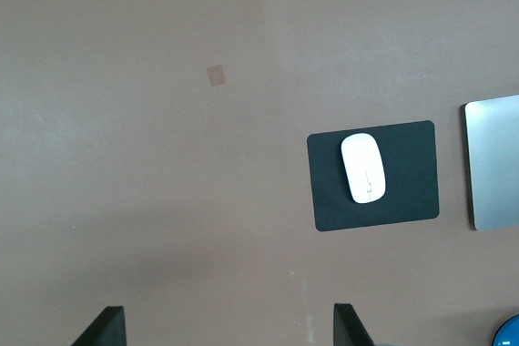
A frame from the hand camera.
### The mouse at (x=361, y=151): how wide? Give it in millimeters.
58 millimeters

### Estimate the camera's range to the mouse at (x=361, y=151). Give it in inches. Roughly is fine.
22 inches

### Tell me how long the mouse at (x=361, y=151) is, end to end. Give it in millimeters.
110 millimeters

